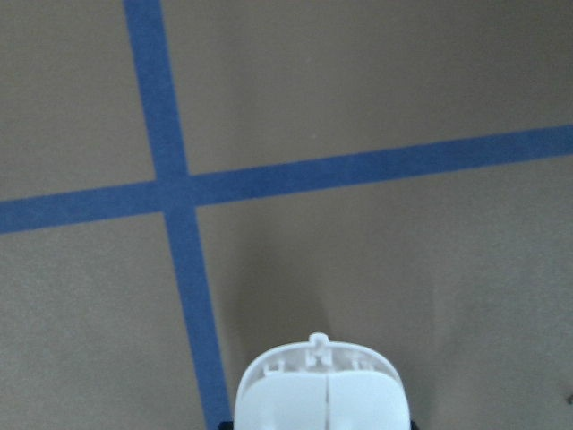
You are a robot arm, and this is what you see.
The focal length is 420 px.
> the depth at the mouse at (321, 384)? In m, please. A rough figure will do. Just the number.
0.13
> Between the mouse at (321, 384) and point (474, 233), how far is it? In m, please. A rough figure will do. Just the number.
0.08
> I want to know how far point (474, 233) is from the camera. In m, please. A rough figure will do. Just the number.
0.15
> Between point (99, 279) and point (320, 360), what's the distance? In m, please. A rough figure will do. Just the number.
0.08
> Can you tell me whether point (543, 378) or point (284, 91) is closer to the camera?
point (284, 91)
> Report the depth value at point (320, 360). In m, please. A rough figure will do. Just the number.
0.14
> How far away from the viewer does point (271, 288) sit? In m, please. A rough figure will do. Just the number.
0.15
> Has point (99, 279) got more than 0.3 m of space between it and the camera? Answer yes or no.
no
